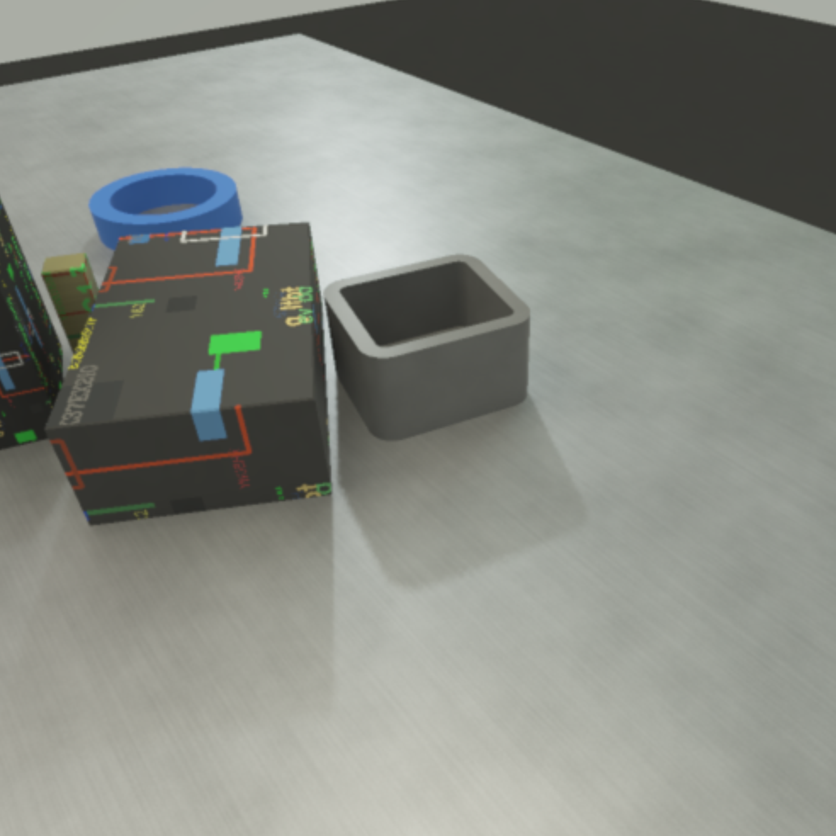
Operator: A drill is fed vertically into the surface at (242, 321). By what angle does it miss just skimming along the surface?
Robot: 90°
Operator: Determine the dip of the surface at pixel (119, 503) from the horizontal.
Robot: 90°
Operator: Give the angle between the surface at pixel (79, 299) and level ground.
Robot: 90°
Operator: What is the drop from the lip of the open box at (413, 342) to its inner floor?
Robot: 4 centimetres
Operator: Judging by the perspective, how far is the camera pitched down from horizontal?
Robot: 38°
